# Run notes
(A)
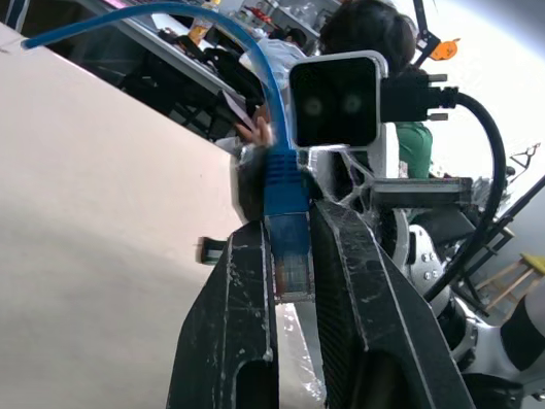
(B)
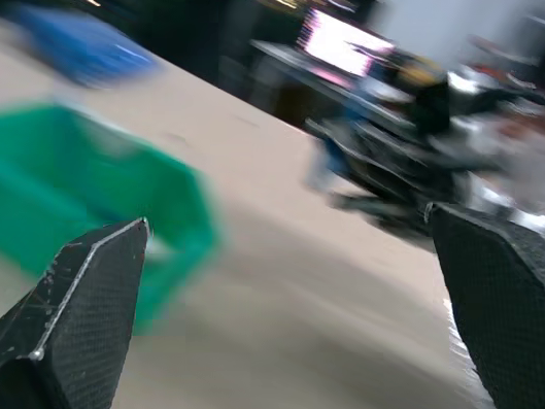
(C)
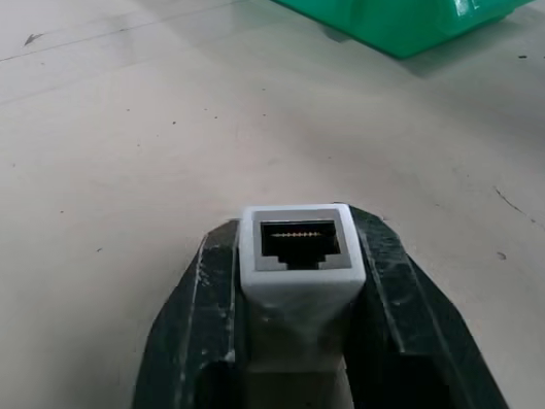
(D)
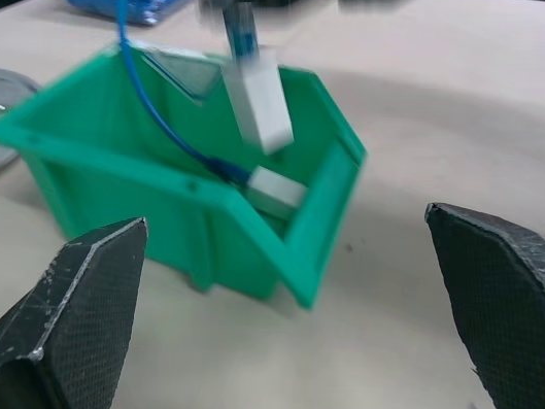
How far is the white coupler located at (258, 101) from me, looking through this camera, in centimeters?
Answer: Approx. 17.9 centimetres.
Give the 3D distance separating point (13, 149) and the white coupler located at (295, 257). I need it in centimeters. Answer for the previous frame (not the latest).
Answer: Approx. 12.1 centimetres.
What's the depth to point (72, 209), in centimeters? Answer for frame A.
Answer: Approx. 32.1 centimetres.
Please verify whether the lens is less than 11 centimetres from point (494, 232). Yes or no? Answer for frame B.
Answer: Yes.
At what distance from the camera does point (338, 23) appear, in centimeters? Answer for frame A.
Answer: Approx. 97.6 centimetres.
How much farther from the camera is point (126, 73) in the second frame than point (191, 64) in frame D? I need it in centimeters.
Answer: 37.7 centimetres.
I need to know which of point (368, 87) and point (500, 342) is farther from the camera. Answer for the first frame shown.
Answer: Point (500, 342).
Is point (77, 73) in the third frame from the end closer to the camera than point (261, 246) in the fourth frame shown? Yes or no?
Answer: No.
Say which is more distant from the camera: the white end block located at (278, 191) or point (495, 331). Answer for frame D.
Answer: The white end block located at (278, 191).
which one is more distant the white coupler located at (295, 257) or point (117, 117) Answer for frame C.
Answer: Point (117, 117).
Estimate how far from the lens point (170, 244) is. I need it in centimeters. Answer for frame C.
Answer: Approx. 11.1 centimetres.
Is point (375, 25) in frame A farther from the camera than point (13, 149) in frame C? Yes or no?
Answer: Yes.
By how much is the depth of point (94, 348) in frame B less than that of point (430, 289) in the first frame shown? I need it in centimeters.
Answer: 18.7 centimetres.
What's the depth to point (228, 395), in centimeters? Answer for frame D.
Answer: Approx. 17.8 centimetres.
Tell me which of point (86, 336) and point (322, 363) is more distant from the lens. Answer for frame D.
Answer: Point (322, 363).
